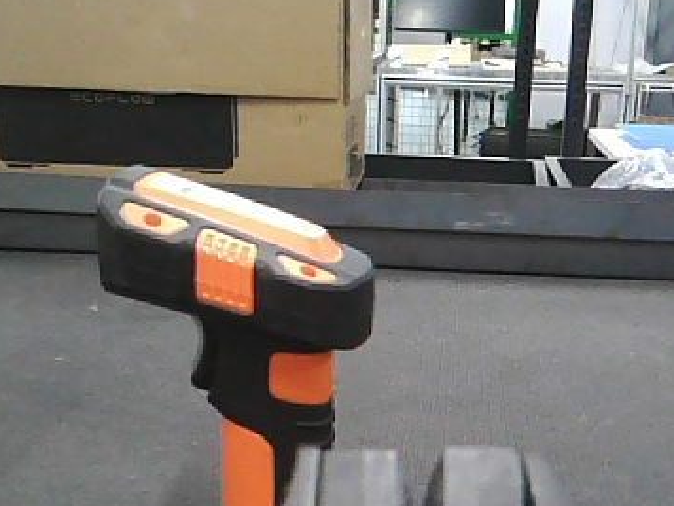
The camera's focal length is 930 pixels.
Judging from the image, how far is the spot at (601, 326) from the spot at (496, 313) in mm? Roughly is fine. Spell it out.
Eighty-nine millimetres
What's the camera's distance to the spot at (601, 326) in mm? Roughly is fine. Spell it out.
Seven hundred seventy-four millimetres
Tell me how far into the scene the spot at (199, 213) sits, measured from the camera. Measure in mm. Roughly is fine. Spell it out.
Three hundred fifty-seven millimetres
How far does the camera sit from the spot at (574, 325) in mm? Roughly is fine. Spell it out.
Seven hundred seventy-nine millimetres
